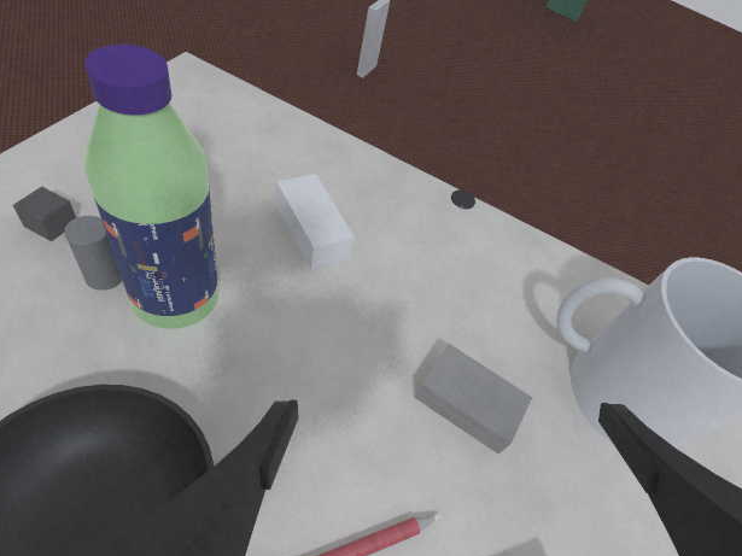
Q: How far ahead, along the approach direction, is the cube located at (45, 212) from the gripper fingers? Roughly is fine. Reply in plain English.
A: About 211 millimetres.
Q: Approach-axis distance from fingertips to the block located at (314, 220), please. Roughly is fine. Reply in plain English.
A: Approx. 260 millimetres.
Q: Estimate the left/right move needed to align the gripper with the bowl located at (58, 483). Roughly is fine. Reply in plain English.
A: Approximately 185 millimetres to the left.
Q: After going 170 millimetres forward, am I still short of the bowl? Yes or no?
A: no
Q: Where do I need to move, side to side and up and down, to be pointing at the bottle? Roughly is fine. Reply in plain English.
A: That's 126 millimetres to the left and 41 millimetres up.
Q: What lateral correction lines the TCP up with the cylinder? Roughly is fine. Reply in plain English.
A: About 194 millimetres to the left, I think.
